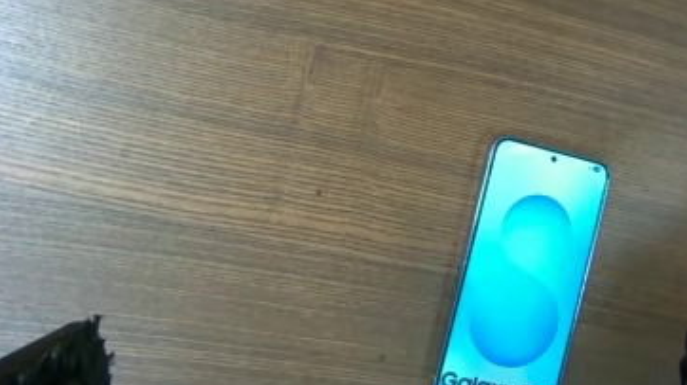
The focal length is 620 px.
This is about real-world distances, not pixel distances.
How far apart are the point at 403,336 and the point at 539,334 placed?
0.245 feet

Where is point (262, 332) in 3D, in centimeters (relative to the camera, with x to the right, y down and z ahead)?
(-4.0, 7.1, 32.7)

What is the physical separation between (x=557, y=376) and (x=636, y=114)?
155 millimetres

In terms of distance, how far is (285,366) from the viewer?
330 millimetres

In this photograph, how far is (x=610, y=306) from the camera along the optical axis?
0.346m

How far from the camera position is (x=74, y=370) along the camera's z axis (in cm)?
9.3

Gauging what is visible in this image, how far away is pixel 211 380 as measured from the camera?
12.85 inches

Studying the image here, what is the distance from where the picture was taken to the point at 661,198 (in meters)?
0.344

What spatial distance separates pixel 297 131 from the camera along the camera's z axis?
320mm

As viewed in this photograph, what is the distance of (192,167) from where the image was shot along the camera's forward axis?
0.316 m

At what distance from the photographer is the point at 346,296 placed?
330 mm

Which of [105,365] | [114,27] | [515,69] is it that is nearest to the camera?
[105,365]

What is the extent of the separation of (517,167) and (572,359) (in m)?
0.116

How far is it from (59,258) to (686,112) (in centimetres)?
34.8

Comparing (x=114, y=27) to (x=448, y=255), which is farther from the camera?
(x=448, y=255)

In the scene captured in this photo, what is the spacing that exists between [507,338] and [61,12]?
28.0 centimetres

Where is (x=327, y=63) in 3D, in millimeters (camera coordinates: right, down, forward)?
(-8, -67, 318)

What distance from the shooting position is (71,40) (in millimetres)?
306

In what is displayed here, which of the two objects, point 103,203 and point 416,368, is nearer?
point 103,203

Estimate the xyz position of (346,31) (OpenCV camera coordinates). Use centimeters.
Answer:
(0.2, -8.4, 31.8)

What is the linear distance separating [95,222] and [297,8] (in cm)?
14.5

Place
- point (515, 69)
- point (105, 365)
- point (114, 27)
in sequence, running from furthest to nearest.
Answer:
point (515, 69), point (114, 27), point (105, 365)
